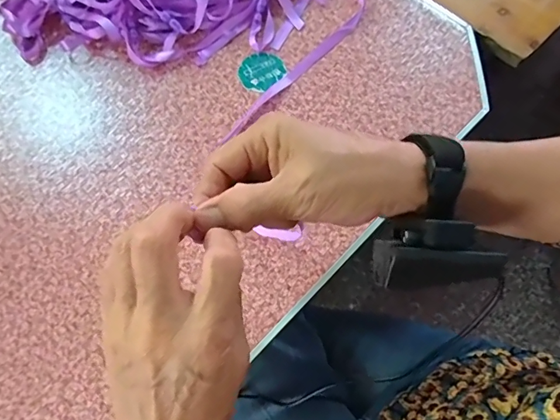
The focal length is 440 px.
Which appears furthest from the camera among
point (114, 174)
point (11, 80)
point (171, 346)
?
point (11, 80)

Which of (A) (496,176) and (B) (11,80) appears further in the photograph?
(B) (11,80)

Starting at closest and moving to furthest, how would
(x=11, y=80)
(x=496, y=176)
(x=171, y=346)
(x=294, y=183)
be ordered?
(x=171, y=346) → (x=294, y=183) → (x=496, y=176) → (x=11, y=80)

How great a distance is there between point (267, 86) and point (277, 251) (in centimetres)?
16.4

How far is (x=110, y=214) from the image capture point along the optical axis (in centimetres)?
38.0

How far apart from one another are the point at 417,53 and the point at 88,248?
0.356 metres

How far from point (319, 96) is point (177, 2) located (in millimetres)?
172

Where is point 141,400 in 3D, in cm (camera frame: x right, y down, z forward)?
(-7.0, 9.6, 22.0)

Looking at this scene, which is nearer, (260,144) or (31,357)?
(260,144)

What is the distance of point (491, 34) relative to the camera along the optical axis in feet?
1.463

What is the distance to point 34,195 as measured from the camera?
386 mm

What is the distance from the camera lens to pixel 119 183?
0.390 metres

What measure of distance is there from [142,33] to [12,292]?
270mm

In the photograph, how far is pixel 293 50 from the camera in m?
0.442

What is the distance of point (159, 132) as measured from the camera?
1.342ft

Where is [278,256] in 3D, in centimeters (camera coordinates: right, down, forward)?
(-0.2, 3.9, 36.9)

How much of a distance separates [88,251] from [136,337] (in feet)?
0.599

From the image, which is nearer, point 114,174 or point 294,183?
point 294,183

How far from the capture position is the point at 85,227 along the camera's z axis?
0.377m

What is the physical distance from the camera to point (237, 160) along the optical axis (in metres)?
0.256

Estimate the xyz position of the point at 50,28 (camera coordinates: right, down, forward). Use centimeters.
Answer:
(-23.7, -18.7, 44.7)

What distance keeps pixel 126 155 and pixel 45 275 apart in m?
0.124

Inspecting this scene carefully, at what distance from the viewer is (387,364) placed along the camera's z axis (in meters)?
0.500
